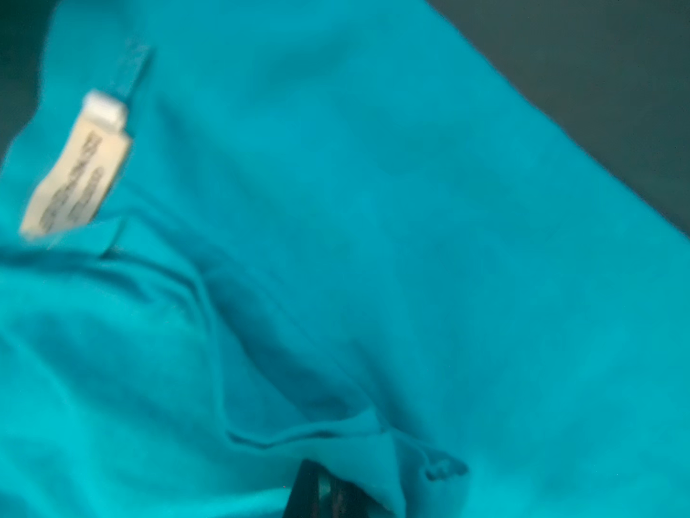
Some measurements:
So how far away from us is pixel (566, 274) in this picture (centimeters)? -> 10 cm
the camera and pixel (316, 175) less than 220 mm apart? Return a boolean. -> true
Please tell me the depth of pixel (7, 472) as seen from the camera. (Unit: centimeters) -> 9 cm
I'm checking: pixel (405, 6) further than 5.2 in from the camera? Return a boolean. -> false
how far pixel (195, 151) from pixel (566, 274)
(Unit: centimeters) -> 12 cm
